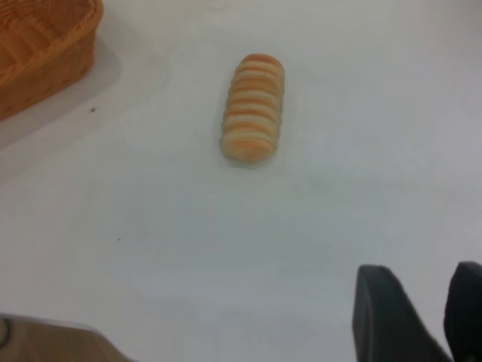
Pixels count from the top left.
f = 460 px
With axes x right, y down, z forward, give the vector in meters that goes from the camera to the bread. -> [0.016, -0.066, 0.476]
